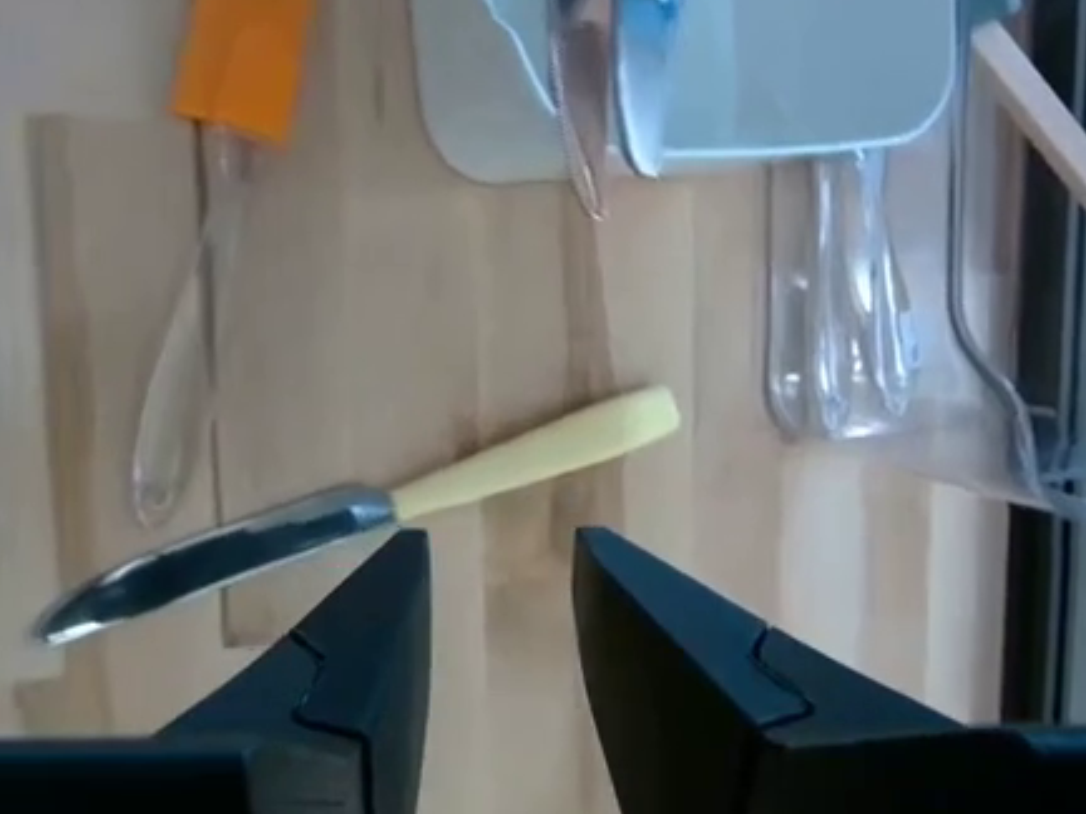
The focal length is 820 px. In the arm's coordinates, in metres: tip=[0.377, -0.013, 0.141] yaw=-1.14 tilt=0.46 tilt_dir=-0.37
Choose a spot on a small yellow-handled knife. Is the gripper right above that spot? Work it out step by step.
Small yellow-handled knife: at (368, 518)
Where the gripper would land: (309, 469)
Gap right in the picture ≈ 0.019 m
Gap up in the picture ≈ -0.016 m
Picture right, in the arm's axes = (cos(yaw), sin(yaw)) = (cos(-1.14), sin(-1.14)) = (0.418, -0.909)
Picture up, in the arm's axes = (-sin(yaw), cos(yaw)) = (0.909, 0.418)
Move = gap right × picture right + gap up × picture up = 0.019 × (0.418, -0.909) + (-0.016) × (0.909, 0.418) = (-0.007, -0.024) m
Target = tip + move = (0.377, -0.013) + (-0.007, -0.024) = (0.370, -0.037) m
Distance to move = √((-0.007)² + (-0.024)²) = 0.025 m
Lined up (within 0.02 m)? 0.025 ≥ 0.02, so no
